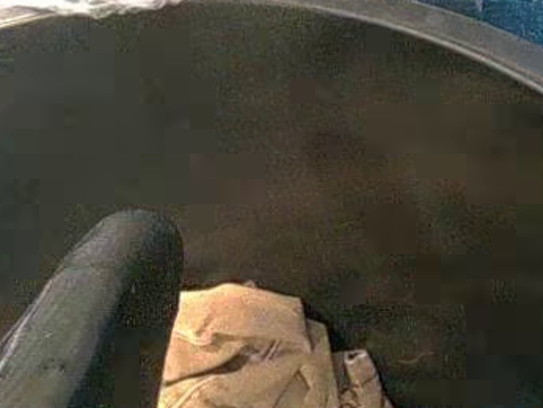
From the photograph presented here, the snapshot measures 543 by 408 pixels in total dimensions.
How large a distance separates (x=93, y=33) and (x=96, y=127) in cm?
3.7

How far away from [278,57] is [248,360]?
0.12 meters

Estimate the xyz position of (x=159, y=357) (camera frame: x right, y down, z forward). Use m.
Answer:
(-0.015, 0.020, 0.089)

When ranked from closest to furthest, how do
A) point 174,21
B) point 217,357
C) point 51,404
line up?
point 51,404 → point 174,21 → point 217,357

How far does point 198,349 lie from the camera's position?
0.785 feet

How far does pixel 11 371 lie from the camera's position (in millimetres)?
64

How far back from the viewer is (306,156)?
19.2 centimetres

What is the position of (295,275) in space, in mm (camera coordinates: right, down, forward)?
(10, 27, 245)

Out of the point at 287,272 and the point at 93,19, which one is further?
the point at 287,272

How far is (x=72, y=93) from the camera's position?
202mm

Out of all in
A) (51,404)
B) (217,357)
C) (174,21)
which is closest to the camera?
(51,404)

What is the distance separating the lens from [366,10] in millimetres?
142

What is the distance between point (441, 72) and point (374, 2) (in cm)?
2.4

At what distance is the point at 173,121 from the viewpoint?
0.20m

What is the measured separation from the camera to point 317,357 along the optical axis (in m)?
0.25

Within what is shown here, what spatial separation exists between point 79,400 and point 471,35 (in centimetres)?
9.9

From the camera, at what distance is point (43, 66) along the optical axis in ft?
0.64

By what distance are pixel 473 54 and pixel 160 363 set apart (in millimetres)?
81

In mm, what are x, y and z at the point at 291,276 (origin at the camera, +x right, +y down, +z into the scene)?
(8, 28, 247)

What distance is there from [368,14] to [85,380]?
104mm

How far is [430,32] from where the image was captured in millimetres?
129
